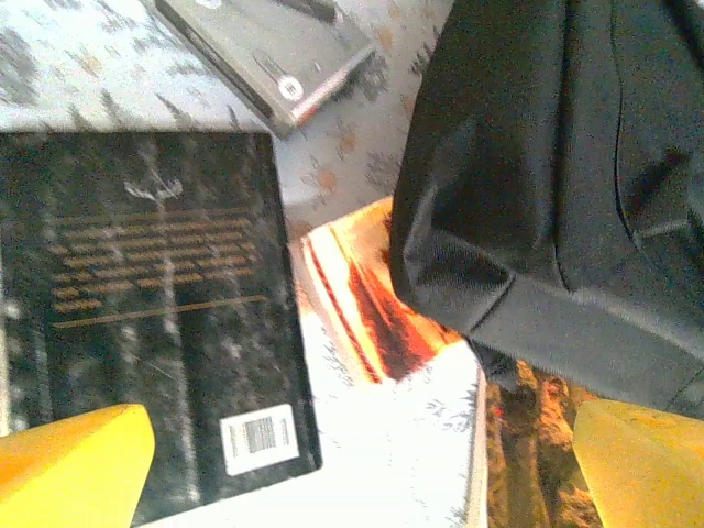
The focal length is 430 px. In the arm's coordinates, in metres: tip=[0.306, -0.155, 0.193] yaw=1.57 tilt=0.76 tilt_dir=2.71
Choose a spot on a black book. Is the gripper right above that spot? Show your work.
Black book: pixel (143, 319)
Going straight down, the gripper lands at: (258, 387)
Gap right in the image: about -0.060 m
Gap up in the image: about 0.036 m
Image right, in the arm's axes = (cos(yaw), sin(yaw)) = (cos(1.57), sin(1.57)) = (0.001, 1.000)
Image up, in the arm's axes = (-sin(yaw), cos(yaw)) = (-1.000, 0.001)
Move = gap right * image right + gap up * image up = -0.060 * (0.001, 1.000) + 0.036 * (-1.000, 0.001) = (-0.036, -0.060) m
Target = tip + move = (0.306, -0.155) + (-0.036, -0.060) = (0.270, -0.215) m
Distance to move = sqrt((-0.036)^2 + (-0.060)^2) = 0.070 m
Lined up (within 0.02 m)? 0.070 >= 0.02, so no
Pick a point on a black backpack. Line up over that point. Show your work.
Black backpack: pixel (550, 176)
Going straight down, the gripper lands at: (258, 387)
Gap right in the image: about 0.090 m
Gap up in the image: about 0.082 m
Image right, in the arm's axes = (cos(yaw), sin(yaw)) = (cos(1.57), sin(1.57)) = (0.001, 1.000)
Image up, in the arm's axes = (-sin(yaw), cos(yaw)) = (-1.000, 0.001)
Move = gap right * image right + gap up * image up = 0.090 * (0.001, 1.000) + 0.082 * (-1.000, 0.001) = (-0.082, 0.090) m
Target = tip + move = (0.306, -0.155) + (-0.082, 0.090) = (0.224, -0.065) m
Distance to move = sqrt((-0.082)^2 + 0.090^2) = 0.122 m
Lined up already (within 0.02 m)? 0.122 >= 0.02, so no
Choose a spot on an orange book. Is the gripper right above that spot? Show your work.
Orange book: pixel (369, 314)
Going straight down, the gripper lands at: (258, 387)
Gap right in the image: about 0.063 m
Gap up in the image: about 0.041 m
Image right, in the arm's axes = (cos(yaw), sin(yaw)) = (cos(1.57), sin(1.57)) = (0.001, 1.000)
Image up, in the arm's axes = (-sin(yaw), cos(yaw)) = (-1.000, 0.001)
Move = gap right * image right + gap up * image up = 0.063 * (0.001, 1.000) + 0.041 * (-1.000, 0.001) = (-0.041, 0.063) m
Target = tip + move = (0.306, -0.155) + (-0.041, 0.063) = (0.265, -0.092) m
Distance to move = sqrt((-0.041)^2 + 0.063^2) = 0.075 m
Lined up (within 0.02 m)? 0.075 >= 0.02, so no
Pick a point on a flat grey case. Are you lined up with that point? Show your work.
Flat grey case: pixel (264, 44)
Going straight down, the gripper lands at: (258, 387)
Gap right in the image: about -0.007 m
Gap up in the image: about 0.199 m
Image right, in the arm's axes = (cos(yaw), sin(yaw)) = (cos(1.57), sin(1.57)) = (0.001, 1.000)
Image up, in the arm's axes = (-sin(yaw), cos(yaw)) = (-1.000, 0.001)
Move = gap right * image right + gap up * image up = -0.007 * (0.001, 1.000) + 0.199 * (-1.000, 0.001) = (-0.199, -0.007) m
Target = tip + move = (0.306, -0.155) + (-0.199, -0.007) = (0.107, -0.162) m
Distance to move = sqrt((-0.199)^2 + (-0.007)^2) = 0.199 m
Lined up (within 0.02 m)? 0.199 >= 0.02, so no
